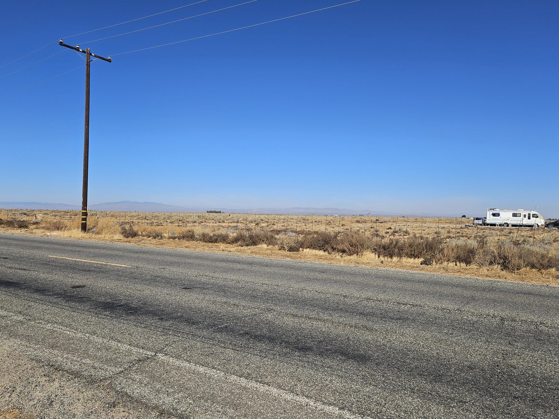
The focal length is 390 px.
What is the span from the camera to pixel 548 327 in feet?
17.9

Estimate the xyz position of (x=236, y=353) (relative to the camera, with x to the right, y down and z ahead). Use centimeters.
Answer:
(-47, 158, 428)

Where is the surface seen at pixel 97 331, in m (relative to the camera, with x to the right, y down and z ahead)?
(-2.33, 1.57, 5.01)

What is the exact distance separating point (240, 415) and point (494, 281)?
8.17 meters

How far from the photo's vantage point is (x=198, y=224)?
45423 millimetres

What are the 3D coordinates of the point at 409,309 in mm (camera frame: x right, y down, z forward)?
(2103, 1625, 6338)

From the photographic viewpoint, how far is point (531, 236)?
30.4 metres

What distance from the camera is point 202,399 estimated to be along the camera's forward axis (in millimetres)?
3242

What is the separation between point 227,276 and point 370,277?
3406 millimetres

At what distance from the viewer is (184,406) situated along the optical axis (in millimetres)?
3142

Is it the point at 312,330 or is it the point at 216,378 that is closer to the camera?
the point at 216,378

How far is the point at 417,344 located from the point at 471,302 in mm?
2869

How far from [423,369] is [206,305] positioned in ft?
11.8

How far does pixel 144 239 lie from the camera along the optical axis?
2048cm

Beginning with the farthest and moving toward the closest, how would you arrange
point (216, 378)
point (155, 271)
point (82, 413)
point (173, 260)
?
1. point (173, 260)
2. point (155, 271)
3. point (216, 378)
4. point (82, 413)

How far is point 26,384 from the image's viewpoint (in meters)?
3.50

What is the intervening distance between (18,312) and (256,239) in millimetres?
12612

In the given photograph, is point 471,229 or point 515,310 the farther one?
point 471,229

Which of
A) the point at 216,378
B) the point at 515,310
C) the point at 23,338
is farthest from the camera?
the point at 515,310

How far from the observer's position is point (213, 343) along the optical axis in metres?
4.58

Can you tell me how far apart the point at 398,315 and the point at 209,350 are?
3039mm

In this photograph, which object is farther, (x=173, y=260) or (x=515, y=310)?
(x=173, y=260)

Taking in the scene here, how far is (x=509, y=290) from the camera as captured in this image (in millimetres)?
8103
